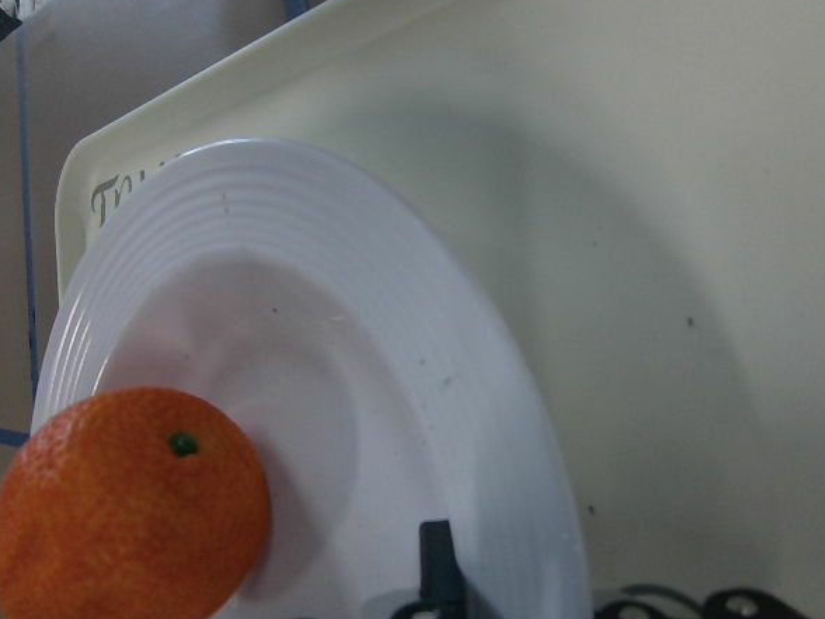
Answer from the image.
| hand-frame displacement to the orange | 8.4cm left, then 0.8cm up, then 0.5cm forward. |
